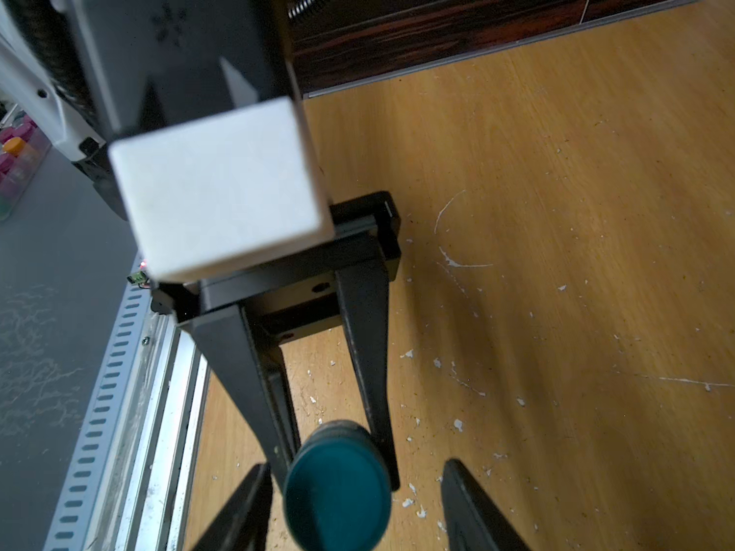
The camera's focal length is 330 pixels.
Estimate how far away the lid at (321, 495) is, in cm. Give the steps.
True span ≈ 3.1 cm
Edge pixels: (282, 501), (389, 485)
Span in the image = √((389 − 282)² + (501 − 485)²) = 108 px
Distance from the camera = focal length × true span ÷ span in the image = 330 × 3.1 ÷ 108 = 9.5 cm
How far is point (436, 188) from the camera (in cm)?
38.3
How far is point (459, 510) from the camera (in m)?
0.081
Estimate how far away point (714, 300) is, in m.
0.268
